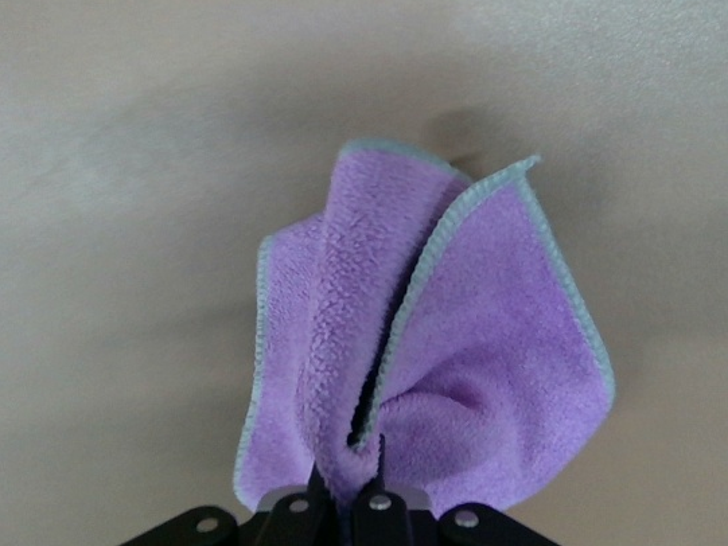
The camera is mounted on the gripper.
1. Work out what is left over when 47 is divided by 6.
5
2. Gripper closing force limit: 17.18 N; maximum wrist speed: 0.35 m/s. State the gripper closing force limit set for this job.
The gripper closing force limit is 17.18 N.
3. What's the distance between point (389,478) and point (131,334) (cm)? Tell me briefly.
Going straight from point (389,478) to point (131,334) covers 16.1 cm.
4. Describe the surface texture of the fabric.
The fabric has a soft, fuzzy, plush-looking texture.
5. Estimate how far point (529,261) lies from the purple towel at pixel (425,350) in the physical scene. Answer in cm. Use a full sentence.
The distance separating the purple towel at pixel (425,350) and point (529,261) is roughly 4.4 cm.
6. Depth-wise, which is further back, point (419,515) or the purple towel at pixel (425,350)? Use a full sentence.
Checking point (419,515) against the purple towel at pixel (425,350), the farther from the camera turns out to be the purple towel at pixel (425,350).
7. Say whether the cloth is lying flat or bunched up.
The cloth is bunched up and folded where the gripper pinches it.
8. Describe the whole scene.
A black gripper at the bottom of the view is holding a purple cloth with a pale blue-green edge. Behind it is a plain greyish-beige surface with soft shadows. No other distinct objects are in view.
